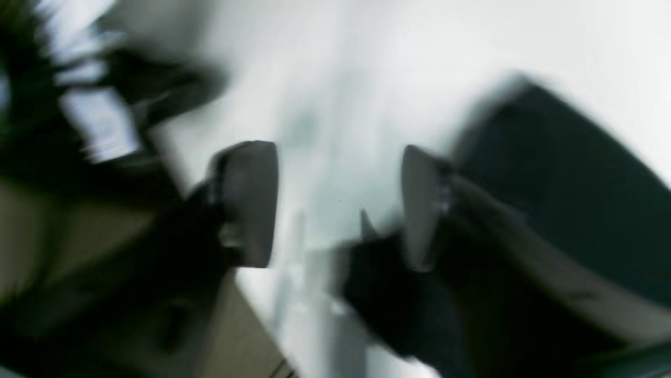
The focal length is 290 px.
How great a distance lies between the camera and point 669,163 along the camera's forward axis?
0.196 m

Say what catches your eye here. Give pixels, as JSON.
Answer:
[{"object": "black fabric", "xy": [566, 199]}]

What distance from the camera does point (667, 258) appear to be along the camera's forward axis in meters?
0.192

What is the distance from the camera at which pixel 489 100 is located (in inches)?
9.44

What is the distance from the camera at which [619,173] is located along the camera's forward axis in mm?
205

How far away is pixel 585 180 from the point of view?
21.2 centimetres

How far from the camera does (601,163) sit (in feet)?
0.687
